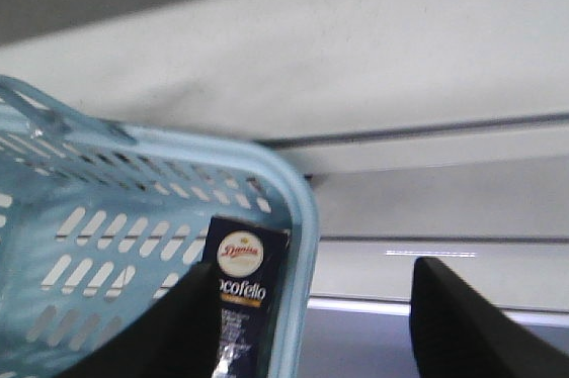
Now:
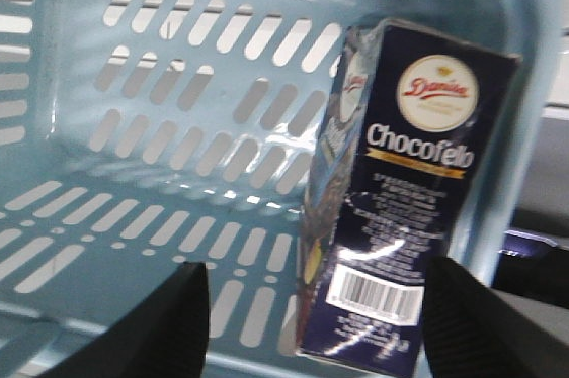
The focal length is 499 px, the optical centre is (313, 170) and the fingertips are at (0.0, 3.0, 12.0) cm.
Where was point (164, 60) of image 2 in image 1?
[98, 264]
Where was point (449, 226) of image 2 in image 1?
[256, 340]
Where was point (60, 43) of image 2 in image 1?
[18, 255]
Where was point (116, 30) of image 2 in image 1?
[64, 244]
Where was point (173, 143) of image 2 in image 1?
[96, 330]
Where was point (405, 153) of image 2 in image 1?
[222, 290]
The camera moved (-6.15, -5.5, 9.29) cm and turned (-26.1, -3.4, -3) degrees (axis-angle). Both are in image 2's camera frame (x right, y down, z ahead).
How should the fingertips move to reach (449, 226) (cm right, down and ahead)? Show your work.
In image 1: (256, 340)
Lens distortion: small
Corrected for the turn = (256, 340) rotated by (26.1, 3.4, 3) degrees = (286, 104)
Parallax in x = 286 − 449 = -163 px
Pixels from centre = 286 − 313 = -27 px
Depth = (focal length × move right − pixels from centre × move ahead) / parallax = (499 × (-6.15) − (-27) × 9.29) / (-163) = (-3068.85 − (-250.83)) / (-163) = -2818.02 / (-163) = 17.3 cm
Right of the camera = (x − centre x) × depth / focal length = (449 − 313) × 17.3 / 499 = 4.7 cm
Down from the camera = (y − centre y) × depth / focal length = (226 − 170) × 17.3 / 499 = 1.9 cm
Offset = (right, down, depth) − fingertips = (4.7, 1.9, 17.3) − (0.0, 3.0, 12.0) = (4.7, -1.1, 5.3) cm
If I closed now, would that point be between the fingertips? no
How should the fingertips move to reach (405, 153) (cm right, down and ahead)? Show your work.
In image 1: (222, 290)
Lens distortion: small
Corrected for the turn = (222, 290) rotated by (26.1, 3.4, 3) degrees = (253, 55)
Parallax in x = 253 − 405 = -152 px
Pixels from centre = 253 − 313 = -60 px
Depth = (focal length × move right − pixels from centre × move ahead) / parallax = (499 × (-6.15) − (-60) × 9.29) / (-152) = (-3068.85 − (-557.4)) / (-152) = -2511.45 / (-152) = 16.5 cm
Right of the camera = (x − centre x) × depth / focal length = (405 − 313) × 16.5 / 499 = 3.0 cm
Down from the camera = (y − centre y) × depth / focal length = (153 − 170) × 16.5 / 499 = -0.6 cm
Offset = (right, down, depth) − fingertips = (3.0, -0.6, 16.5) − (0.0, 3.0, 12.0) = (3.0, -3.6, 4.5) cm
If I closed now, would that point be between the fingertips? no
